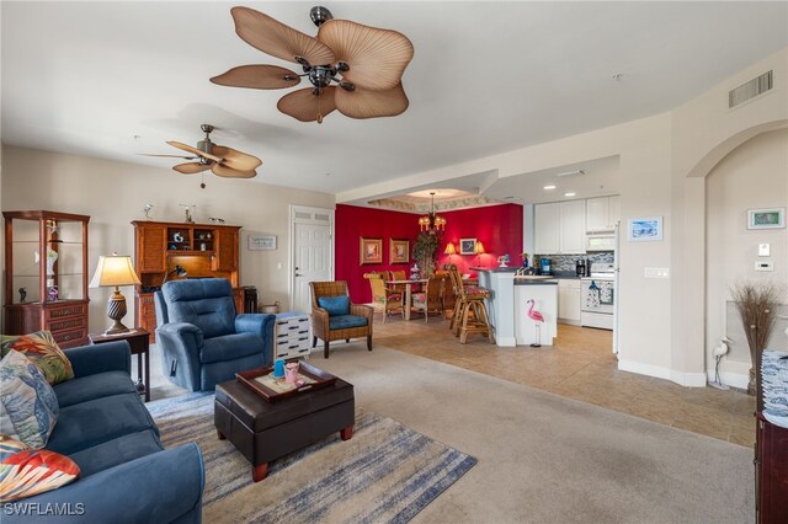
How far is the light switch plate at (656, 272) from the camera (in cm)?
347.1
